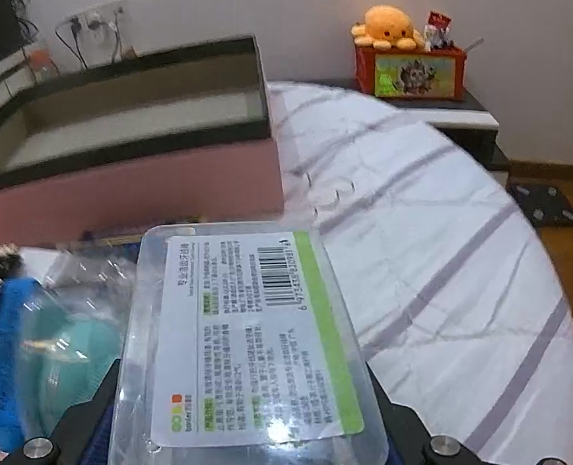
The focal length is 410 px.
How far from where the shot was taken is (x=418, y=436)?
79 mm

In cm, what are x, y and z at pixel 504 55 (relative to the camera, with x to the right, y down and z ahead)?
(81.8, -66.4, 125.1)

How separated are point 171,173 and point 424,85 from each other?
3.708ft

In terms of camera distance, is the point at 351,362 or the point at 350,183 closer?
the point at 351,362

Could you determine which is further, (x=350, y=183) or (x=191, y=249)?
(x=350, y=183)

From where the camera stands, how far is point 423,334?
0.166 metres

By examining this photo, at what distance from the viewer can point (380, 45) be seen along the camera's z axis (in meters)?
1.064

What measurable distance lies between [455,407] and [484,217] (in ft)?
0.412

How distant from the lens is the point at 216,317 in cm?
9.9

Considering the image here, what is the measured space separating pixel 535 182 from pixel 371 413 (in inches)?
69.74

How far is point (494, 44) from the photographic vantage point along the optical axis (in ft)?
4.040

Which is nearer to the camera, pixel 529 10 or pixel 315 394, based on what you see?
pixel 315 394

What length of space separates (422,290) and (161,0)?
1359mm

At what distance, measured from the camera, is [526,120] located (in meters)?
1.402

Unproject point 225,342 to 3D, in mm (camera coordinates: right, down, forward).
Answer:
(-14, 26, 93)

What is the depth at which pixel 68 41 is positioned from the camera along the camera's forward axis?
1217 millimetres

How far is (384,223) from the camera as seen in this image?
0.741ft
